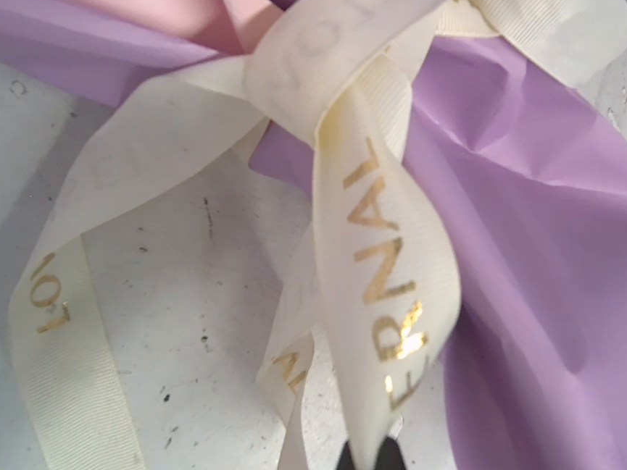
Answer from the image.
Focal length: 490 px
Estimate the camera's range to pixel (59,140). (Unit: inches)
around 6.5 inches
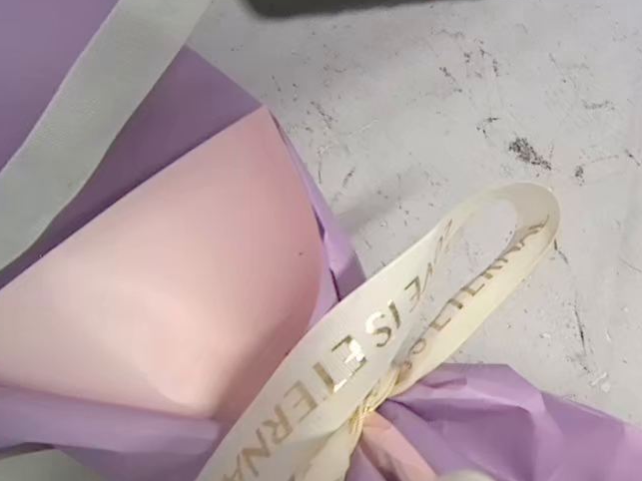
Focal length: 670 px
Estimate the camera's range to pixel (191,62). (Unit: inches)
around 9.7 inches
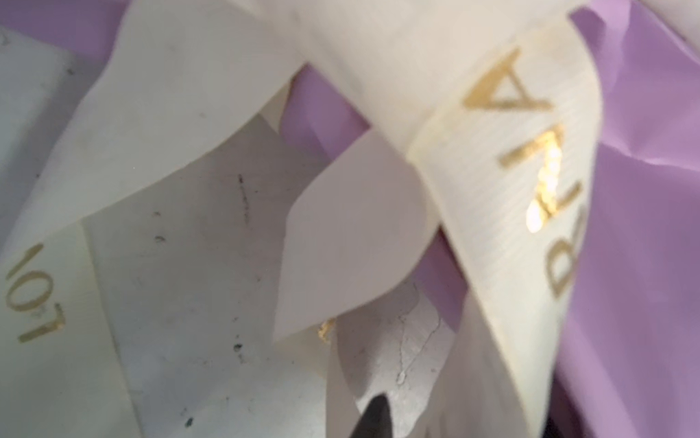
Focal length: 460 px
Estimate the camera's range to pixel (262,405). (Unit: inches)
around 5.8 inches
